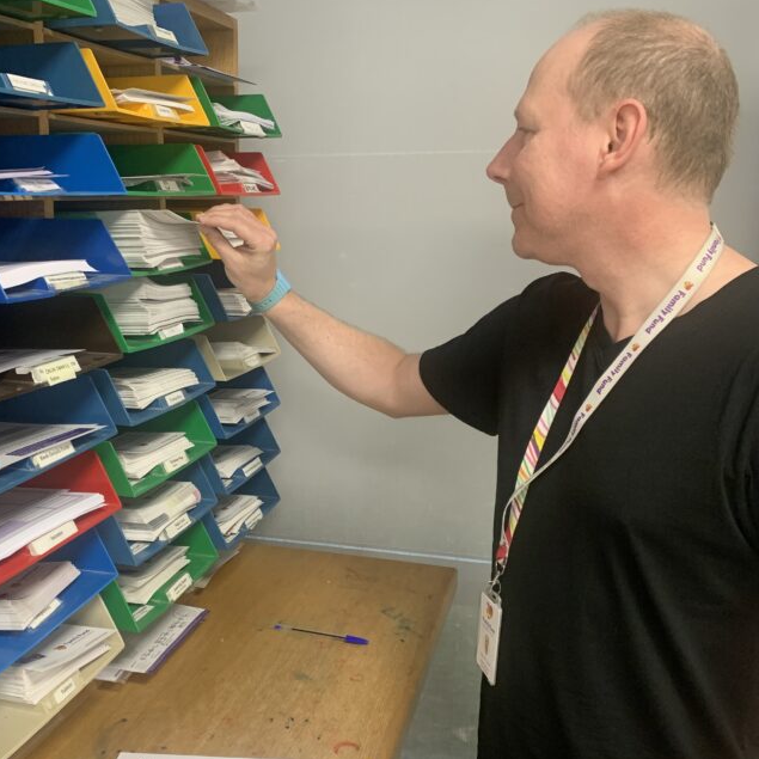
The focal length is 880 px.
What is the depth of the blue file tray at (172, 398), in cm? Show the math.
Edge pixels: (104, 403), (203, 355)
Physical span ≈ 20.9 cm
Span in pixels = √((203 - 104)² + (403 - 355)²) = 110 px
Depth = focal length · physical span / span in pixels = 880 · 20.9 / 110 = 167.2 cm
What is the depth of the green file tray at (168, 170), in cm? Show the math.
Edge pixels: (107, 146), (216, 193)
Physical span ≈ 20.8 cm
Span in pixels = √((216 - 107)² + (193 - 146)²) = 119 px
Depth = focal length · physical span / span in pixels = 880 · 20.8 / 119 = 153.8 cm
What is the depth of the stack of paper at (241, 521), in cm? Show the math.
Edge pixels: (217, 529), (263, 501)
Physical span ≈ 11.9 cm
Span in pixels = √((263 - 217)² + (529 - 501)²) = 54 px
Depth = focal length · physical span / span in pixels = 880 · 11.9 / 54 = 193.9 cm
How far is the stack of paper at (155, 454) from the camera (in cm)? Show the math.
Edge pixels: (112, 444), (193, 444)
Physical span ≈ 14.2 cm
Span in pixels = 193 - 112 = 81 px
Depth = focal length · physical span / span in pixels = 880 · 14.2 / 81 = 154.3 cm
